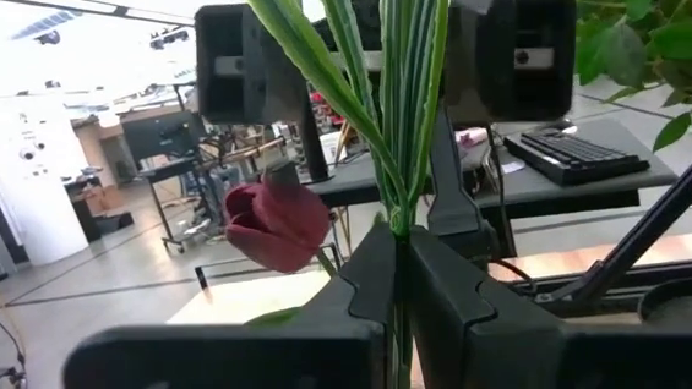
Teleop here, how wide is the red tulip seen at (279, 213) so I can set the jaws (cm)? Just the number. 4.4
